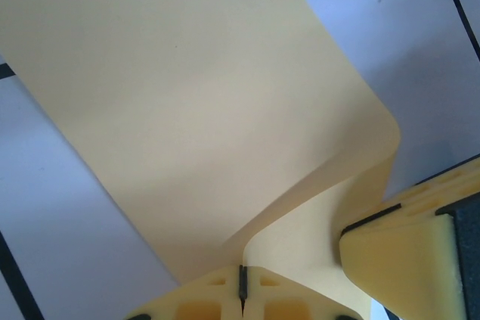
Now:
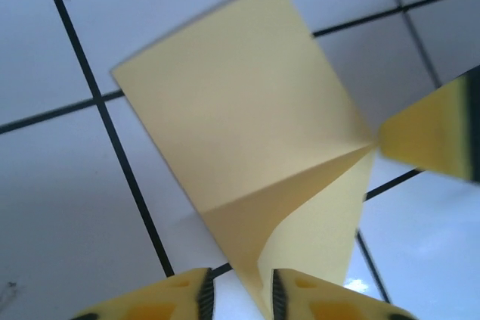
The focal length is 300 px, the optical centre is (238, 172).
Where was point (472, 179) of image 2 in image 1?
moved
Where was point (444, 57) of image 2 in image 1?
out of view
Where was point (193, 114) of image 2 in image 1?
[111, 114]
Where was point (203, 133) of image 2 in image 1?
[130, 146]
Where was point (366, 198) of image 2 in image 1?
hidden
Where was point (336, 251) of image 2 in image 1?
hidden
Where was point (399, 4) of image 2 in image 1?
out of view
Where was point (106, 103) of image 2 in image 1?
out of view
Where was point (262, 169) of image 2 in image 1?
[232, 199]
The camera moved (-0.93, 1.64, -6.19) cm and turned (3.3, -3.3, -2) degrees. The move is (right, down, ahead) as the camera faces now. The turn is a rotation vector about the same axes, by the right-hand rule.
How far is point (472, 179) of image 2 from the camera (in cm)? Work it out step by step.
Match in image 1: it moved, so can't triangulate
Estimated depth: about 10.0 cm
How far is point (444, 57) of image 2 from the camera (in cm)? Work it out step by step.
Match in image 1: out of view, so can't triangulate
Estimated depth: about 20.0 cm
